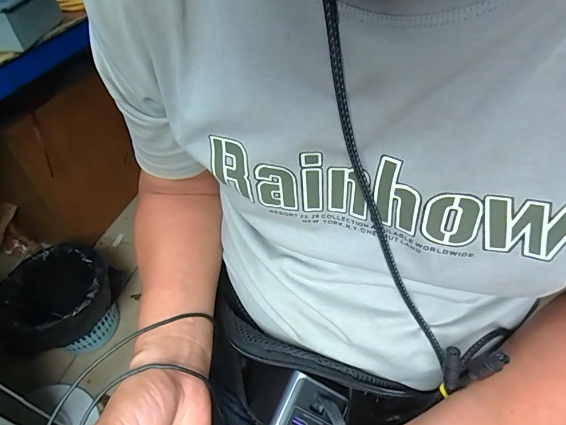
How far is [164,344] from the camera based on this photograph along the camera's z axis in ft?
0.927

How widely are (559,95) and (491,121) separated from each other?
2.6 centimetres

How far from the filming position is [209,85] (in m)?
0.219

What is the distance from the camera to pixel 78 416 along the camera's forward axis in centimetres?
86.5

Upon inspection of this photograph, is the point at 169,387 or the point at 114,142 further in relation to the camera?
the point at 114,142

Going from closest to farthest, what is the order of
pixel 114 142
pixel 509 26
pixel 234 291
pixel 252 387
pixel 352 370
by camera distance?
pixel 509 26 < pixel 352 370 < pixel 252 387 < pixel 234 291 < pixel 114 142

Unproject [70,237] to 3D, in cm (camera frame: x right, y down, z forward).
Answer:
(-69.4, 8.3, 118.3)

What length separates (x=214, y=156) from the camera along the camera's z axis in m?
0.250

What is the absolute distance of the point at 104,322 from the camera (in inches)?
38.25

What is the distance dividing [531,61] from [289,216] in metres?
0.158

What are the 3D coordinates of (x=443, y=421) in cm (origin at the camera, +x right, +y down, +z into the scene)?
(10.1, 13.1, 23.2)

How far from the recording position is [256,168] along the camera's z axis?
0.236 meters

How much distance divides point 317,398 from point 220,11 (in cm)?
26.5

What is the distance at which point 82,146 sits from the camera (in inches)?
42.58

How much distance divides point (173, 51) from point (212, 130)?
5.2 centimetres

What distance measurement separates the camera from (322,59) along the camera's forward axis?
7.11 inches

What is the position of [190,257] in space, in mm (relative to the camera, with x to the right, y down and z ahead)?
(-89, 43, 350)

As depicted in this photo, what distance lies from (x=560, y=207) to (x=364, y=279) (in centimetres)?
12.3

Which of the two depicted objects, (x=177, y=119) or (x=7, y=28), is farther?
(x=7, y=28)

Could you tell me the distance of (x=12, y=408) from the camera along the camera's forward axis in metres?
0.631

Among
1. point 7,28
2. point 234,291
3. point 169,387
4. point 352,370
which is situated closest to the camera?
point 169,387

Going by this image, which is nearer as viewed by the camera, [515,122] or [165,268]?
[515,122]

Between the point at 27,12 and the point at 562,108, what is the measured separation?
0.903 metres
